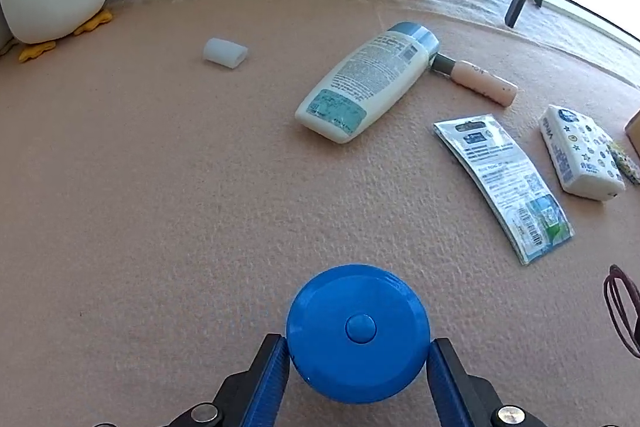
Relative to where the round blue tape-measure case at (357, 324) is, is the white lotion bottle closer to the lens or farther from it?
Farther
Does the round blue tape-measure case at (357, 324) have a width below 2 centimetres?
No
Down or up in the picture: which way must the white lotion bottle go to end up at the round blue tape-measure case at (357, 324)?
Down
